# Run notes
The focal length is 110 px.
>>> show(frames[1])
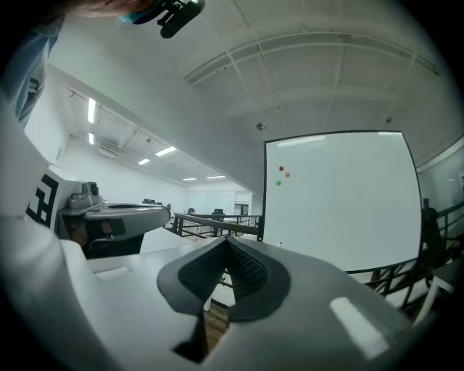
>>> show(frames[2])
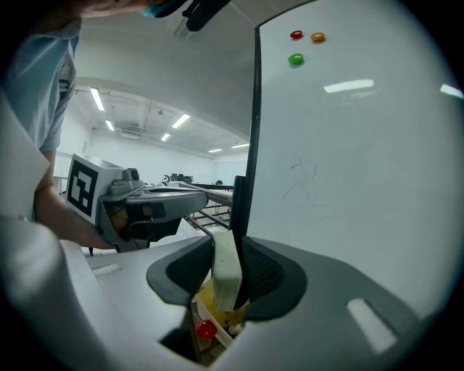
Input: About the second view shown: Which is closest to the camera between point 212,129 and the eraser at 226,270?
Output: eraser at 226,270
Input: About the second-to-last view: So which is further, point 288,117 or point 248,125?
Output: point 248,125
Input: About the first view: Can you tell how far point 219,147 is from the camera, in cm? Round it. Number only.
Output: 259
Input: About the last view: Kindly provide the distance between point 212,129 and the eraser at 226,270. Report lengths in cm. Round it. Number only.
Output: 492
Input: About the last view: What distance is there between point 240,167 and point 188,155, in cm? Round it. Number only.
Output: 266
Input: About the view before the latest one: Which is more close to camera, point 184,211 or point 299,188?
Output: point 299,188
